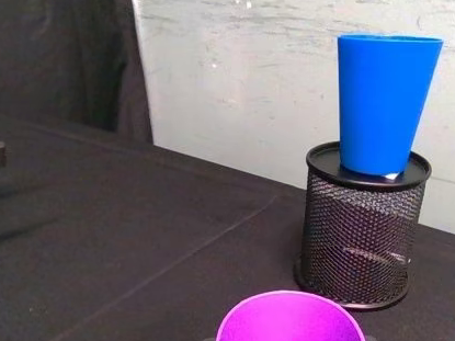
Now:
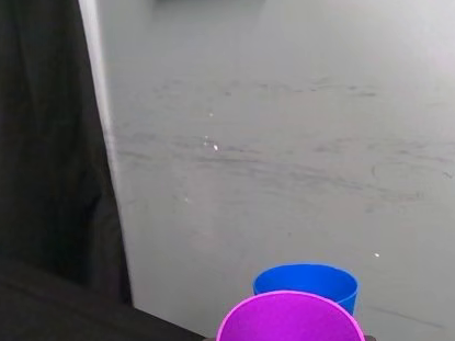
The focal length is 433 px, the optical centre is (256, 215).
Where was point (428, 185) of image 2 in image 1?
out of view
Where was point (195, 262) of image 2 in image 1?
[221, 132]
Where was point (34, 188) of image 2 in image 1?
[59, 44]
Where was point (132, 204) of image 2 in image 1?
[155, 74]
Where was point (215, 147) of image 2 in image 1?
[248, 4]
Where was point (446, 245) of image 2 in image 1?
out of view
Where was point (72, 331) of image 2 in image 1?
[115, 164]
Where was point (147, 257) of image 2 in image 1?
[170, 130]
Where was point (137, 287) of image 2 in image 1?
hidden
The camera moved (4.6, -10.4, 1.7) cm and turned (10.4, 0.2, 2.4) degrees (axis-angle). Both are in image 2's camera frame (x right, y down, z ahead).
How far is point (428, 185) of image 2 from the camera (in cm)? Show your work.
Same point in image 1: out of view, so can't triangulate
Estimated depth: about 59.2 cm
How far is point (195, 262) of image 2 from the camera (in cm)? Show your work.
Same point in image 1: (221, 132)
Lens distortion: small
With the camera's turn undone = (221, 132) rotated by (-10.4, -0.2, -2.4) degrees = (218, 213)
Disparity in y = 213 - 262 = -49 px
Pixels from centre = 213 - 215 = -2 px
Depth = (focal length * move down - pixels from centre * move ahead) / disparity = (433 * (-10.4) - (-2) * 1.7) / (-49) = (-4503.2 - (-3.4)) / (-49) = -4499.8 / (-49) = 91.8 cm
